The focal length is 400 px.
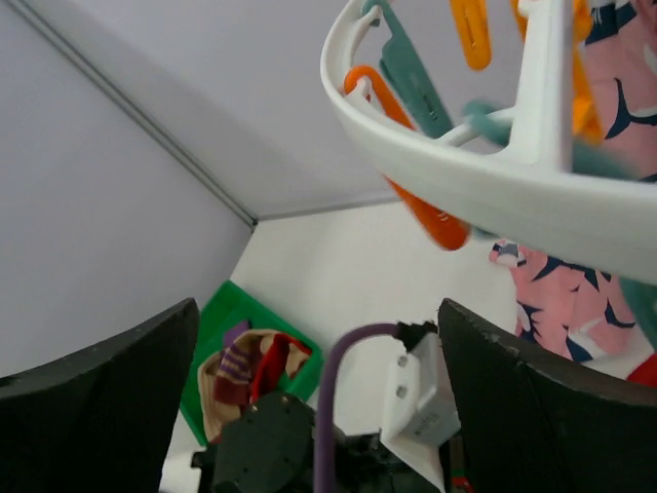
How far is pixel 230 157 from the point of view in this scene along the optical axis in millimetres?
952

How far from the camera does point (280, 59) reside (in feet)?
2.192

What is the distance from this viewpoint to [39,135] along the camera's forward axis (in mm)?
772

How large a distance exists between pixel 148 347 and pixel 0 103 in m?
0.886

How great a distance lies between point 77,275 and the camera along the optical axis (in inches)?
32.22

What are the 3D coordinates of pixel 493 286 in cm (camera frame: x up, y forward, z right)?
(-5.4, 59.9, 24.7)

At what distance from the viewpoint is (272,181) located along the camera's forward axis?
0.976 metres

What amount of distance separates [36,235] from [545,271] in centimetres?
89.1

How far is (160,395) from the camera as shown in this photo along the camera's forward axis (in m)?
0.108

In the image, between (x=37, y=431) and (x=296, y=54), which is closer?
(x=37, y=431)

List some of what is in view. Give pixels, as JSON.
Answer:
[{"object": "teal peg", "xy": [411, 72]}, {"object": "orange peg", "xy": [416, 205]}]

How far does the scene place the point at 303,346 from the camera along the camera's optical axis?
0.656 metres

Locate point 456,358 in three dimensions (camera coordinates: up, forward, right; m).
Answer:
(-0.034, 0.124, 0.040)

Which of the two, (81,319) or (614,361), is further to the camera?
(81,319)

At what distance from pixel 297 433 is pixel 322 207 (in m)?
0.782

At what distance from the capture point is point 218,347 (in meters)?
0.870

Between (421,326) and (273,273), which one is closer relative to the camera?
(421,326)

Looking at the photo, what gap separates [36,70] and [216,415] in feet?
2.418
